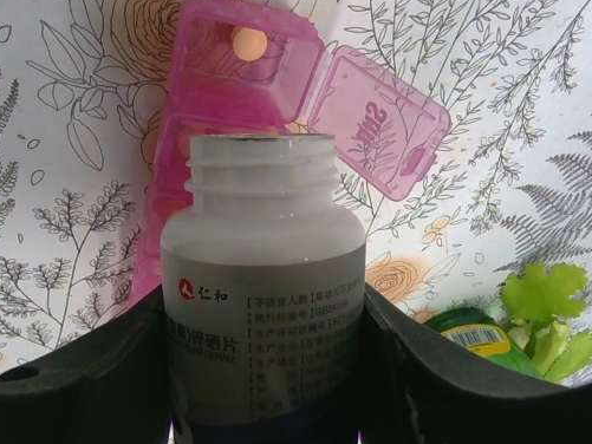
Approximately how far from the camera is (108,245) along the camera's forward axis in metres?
0.177

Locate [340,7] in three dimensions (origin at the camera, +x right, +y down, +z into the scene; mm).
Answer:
(13, -65, 141)

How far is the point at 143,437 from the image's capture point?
3.72 inches

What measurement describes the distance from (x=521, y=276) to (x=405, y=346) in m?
0.232

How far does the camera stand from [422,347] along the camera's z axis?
0.290ft

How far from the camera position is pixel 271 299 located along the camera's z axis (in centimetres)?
9.4

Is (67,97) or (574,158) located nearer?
(67,97)

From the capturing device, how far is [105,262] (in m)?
0.183

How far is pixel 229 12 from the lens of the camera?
11.9 centimetres

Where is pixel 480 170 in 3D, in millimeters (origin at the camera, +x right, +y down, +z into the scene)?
(82, -23, 212)

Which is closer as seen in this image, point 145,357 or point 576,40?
point 145,357

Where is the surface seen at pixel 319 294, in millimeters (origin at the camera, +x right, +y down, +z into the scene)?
(5, 15, 98)

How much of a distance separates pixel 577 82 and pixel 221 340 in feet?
0.588

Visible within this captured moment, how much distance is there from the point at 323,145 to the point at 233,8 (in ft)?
0.161

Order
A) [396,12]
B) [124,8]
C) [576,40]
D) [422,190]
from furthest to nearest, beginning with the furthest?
[422,190] → [576,40] → [396,12] → [124,8]

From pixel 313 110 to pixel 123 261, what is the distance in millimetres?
102

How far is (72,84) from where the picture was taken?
0.132 m

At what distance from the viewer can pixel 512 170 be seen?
21.8cm

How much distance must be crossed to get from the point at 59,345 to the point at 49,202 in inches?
3.44

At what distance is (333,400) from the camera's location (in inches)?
4.20

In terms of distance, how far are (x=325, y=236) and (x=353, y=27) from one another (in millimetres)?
81

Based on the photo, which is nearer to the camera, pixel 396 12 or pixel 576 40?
pixel 396 12

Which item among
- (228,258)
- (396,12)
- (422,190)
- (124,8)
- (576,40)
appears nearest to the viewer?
(228,258)
